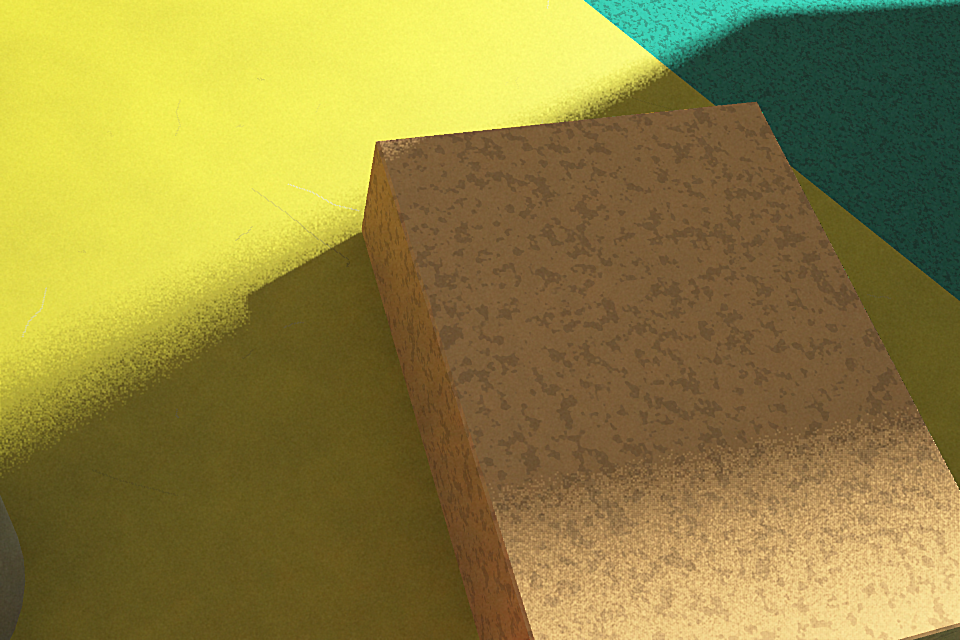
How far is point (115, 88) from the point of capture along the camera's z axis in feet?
1.26

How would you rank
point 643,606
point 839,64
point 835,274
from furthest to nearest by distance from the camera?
point 839,64 → point 835,274 → point 643,606

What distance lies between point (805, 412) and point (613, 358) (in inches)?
2.14

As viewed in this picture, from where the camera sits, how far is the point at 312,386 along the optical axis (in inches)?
13.34

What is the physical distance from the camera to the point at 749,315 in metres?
0.33

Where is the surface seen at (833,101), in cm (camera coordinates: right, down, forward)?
(13.8, -8.5, 44.6)

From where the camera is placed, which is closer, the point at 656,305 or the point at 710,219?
the point at 656,305

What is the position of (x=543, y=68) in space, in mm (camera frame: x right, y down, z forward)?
(24, -94, 426)

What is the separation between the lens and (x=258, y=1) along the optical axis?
41.8 cm

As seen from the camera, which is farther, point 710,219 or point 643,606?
point 710,219

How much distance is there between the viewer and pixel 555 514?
0.28 m

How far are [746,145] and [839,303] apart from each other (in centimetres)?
6.1

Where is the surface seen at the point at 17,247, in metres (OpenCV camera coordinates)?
(-0.139, -0.022, 0.345)

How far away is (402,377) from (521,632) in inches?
3.95

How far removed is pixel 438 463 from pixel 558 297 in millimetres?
57

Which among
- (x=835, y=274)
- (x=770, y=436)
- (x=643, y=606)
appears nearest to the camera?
(x=643, y=606)

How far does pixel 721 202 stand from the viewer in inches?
13.62

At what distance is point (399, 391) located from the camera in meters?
0.34

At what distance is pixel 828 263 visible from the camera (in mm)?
341

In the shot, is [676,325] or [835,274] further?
[835,274]

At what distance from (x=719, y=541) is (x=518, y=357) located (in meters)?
0.07

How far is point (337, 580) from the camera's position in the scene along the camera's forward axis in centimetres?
30.9

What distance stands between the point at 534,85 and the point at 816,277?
0.14 meters
